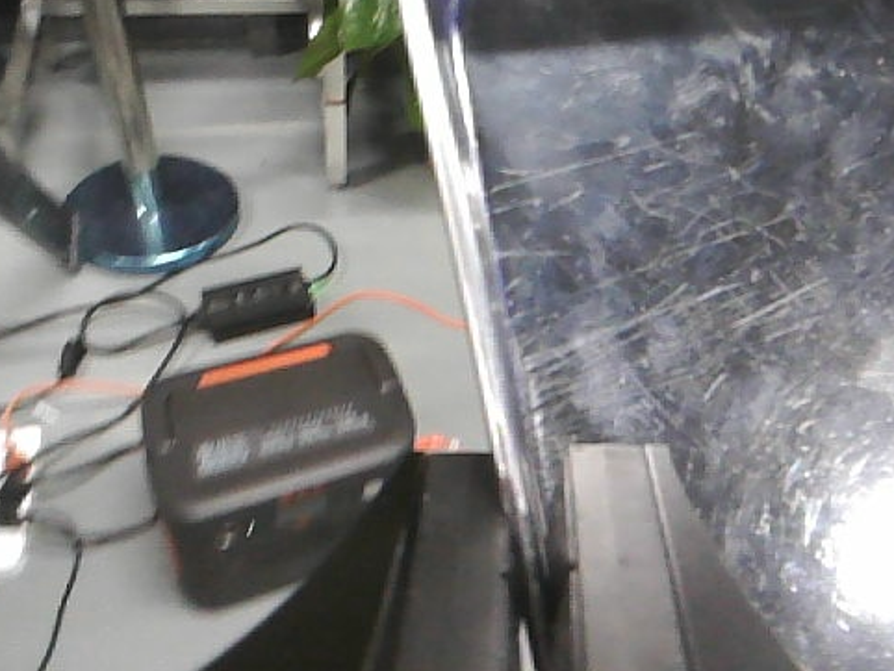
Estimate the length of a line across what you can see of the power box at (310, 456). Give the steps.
Actual size: about 32.7 cm
Edge pixels: (154, 505), (415, 425)
Apparent size = sqrt((415 - 154)^2 + (505 - 425)^2) = 273 px
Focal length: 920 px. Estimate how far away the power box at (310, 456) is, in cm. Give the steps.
Depth = focal length * actual size / apparent size = 920 * 32.7 / 273 = 110.2 cm
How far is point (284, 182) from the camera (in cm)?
167.3
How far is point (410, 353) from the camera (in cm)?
150.2
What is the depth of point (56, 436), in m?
1.20
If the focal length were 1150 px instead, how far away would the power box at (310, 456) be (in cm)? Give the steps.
Depth = focal length * actual size / apparent size = 1150 * 32.7 / 273 = 137.7 cm
